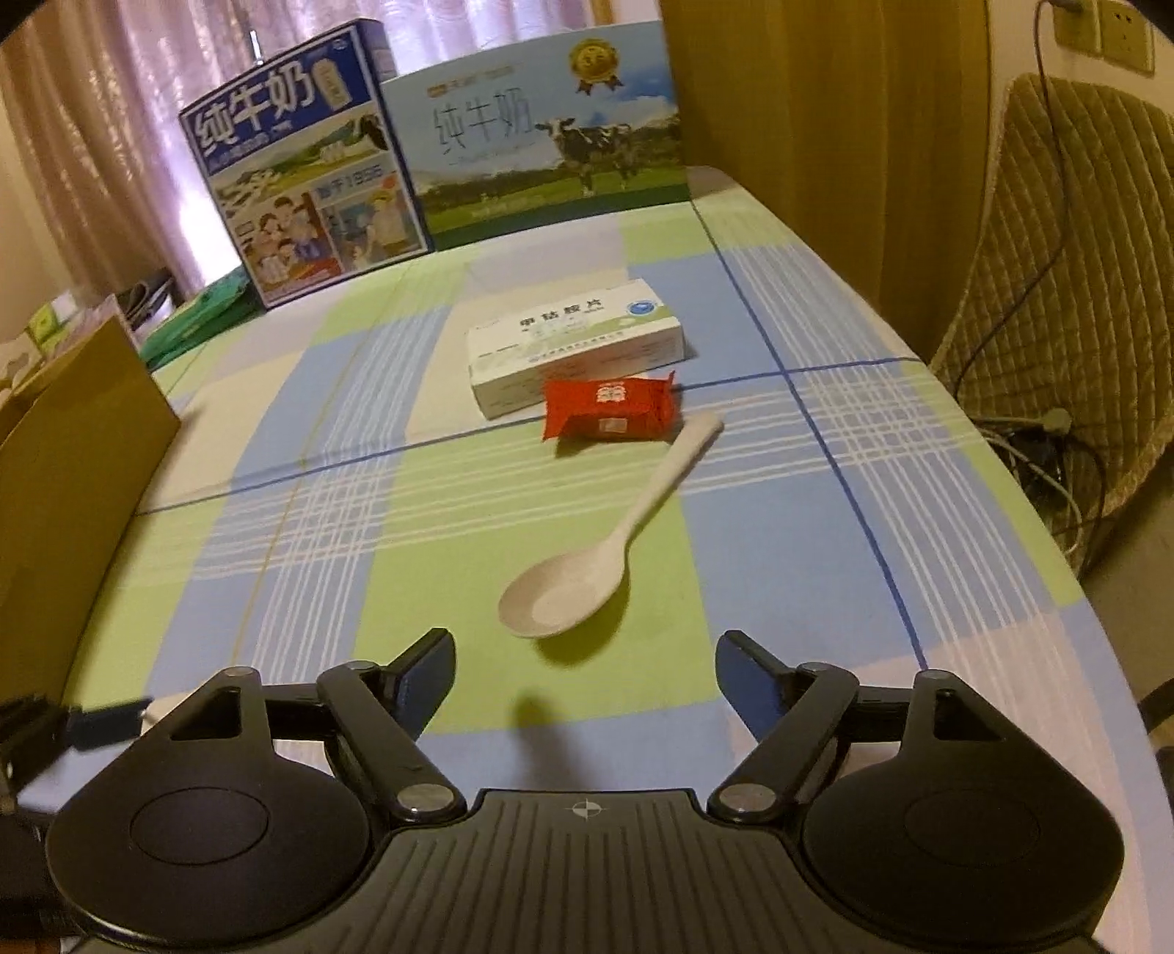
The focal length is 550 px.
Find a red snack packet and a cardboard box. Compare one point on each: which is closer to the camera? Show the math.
Red snack packet: pixel (629, 409), depth ≈ 26.9 cm
Cardboard box: pixel (613, 332), depth ≈ 30.1 cm
Compare the depths: 26.9 < 30.1
Answer: red snack packet
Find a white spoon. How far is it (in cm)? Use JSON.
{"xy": [560, 591], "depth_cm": 22.4}
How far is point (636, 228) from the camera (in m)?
0.467
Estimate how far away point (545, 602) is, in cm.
22.1
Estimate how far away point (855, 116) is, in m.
0.528
